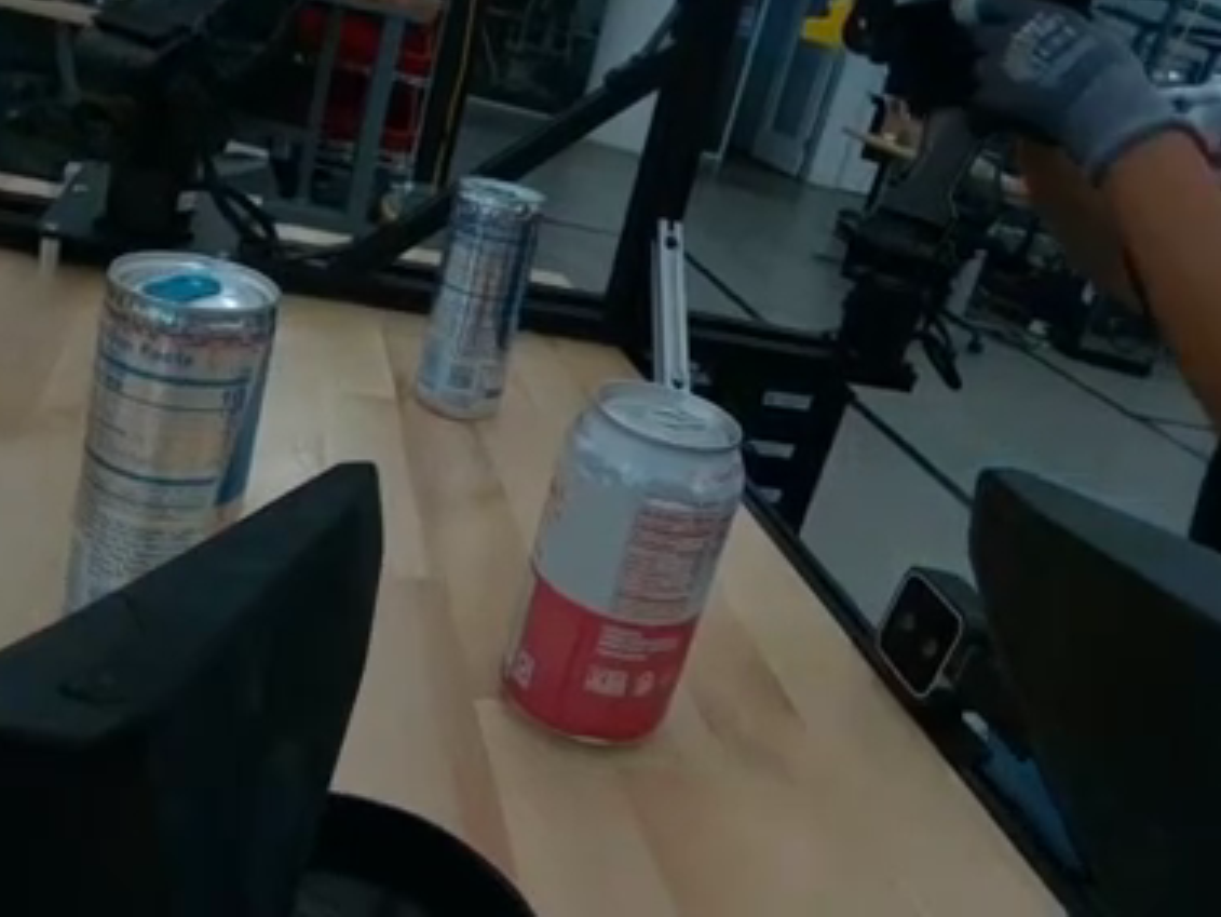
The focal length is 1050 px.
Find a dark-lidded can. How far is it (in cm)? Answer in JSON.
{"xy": [493, 231], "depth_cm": 60.0}
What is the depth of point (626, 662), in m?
0.364
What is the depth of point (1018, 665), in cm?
9.8
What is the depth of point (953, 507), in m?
3.062
